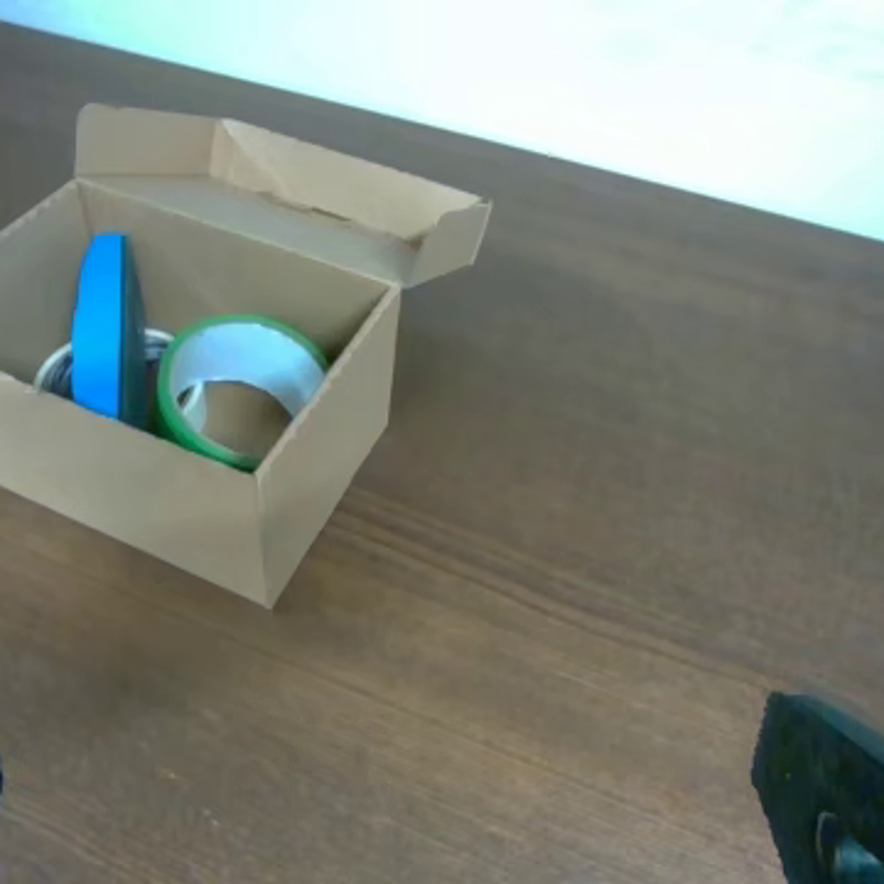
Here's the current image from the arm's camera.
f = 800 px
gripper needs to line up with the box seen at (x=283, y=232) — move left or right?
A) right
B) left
B)
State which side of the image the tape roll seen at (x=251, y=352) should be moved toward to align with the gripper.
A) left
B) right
B)
